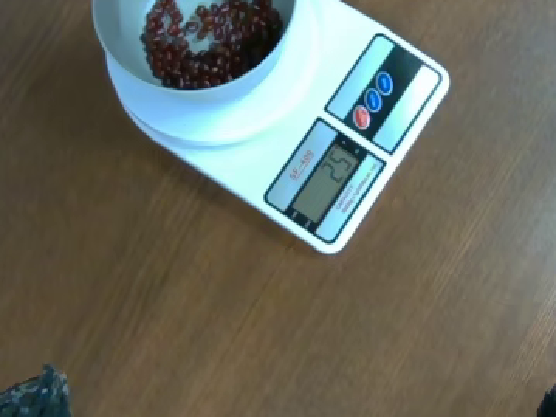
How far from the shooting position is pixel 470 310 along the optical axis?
0.325 meters

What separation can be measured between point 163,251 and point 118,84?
0.115m

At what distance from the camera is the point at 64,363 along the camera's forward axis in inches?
13.73

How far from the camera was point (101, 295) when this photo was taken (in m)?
0.355

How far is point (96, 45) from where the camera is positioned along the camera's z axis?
39.6 centimetres

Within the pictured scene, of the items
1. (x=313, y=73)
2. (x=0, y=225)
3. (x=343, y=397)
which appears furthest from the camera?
(x=0, y=225)

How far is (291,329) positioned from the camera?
335 millimetres

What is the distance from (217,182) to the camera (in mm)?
361

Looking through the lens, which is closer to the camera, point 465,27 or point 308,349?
point 308,349

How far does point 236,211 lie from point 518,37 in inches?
9.42

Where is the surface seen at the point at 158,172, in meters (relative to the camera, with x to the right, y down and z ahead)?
(-0.085, -0.025, 0.369)

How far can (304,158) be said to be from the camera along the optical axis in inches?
13.25

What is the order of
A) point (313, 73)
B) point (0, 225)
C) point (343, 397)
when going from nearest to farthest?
point (343, 397)
point (313, 73)
point (0, 225)

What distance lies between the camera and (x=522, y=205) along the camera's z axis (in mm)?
334

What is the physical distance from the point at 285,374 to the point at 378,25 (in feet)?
0.806

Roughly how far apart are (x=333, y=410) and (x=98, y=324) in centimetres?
17.1

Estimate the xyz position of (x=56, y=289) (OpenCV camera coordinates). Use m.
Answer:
(-0.155, 0.057, 0.360)

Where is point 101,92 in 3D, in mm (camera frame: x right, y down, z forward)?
(-131, -86, 387)

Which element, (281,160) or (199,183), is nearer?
(281,160)

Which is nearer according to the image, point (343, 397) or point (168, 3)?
point (343, 397)

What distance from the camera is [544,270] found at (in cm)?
32.4

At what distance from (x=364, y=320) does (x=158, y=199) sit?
167 millimetres
